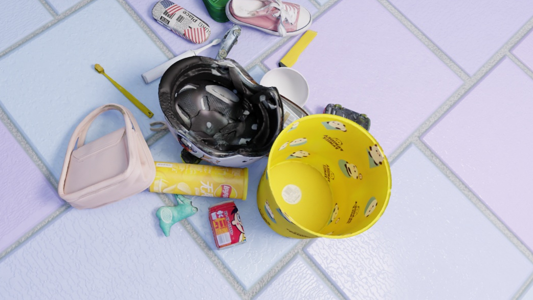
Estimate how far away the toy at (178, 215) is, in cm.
103.1
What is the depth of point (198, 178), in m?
0.986
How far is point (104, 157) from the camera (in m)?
0.968
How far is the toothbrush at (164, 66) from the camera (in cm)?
115.6
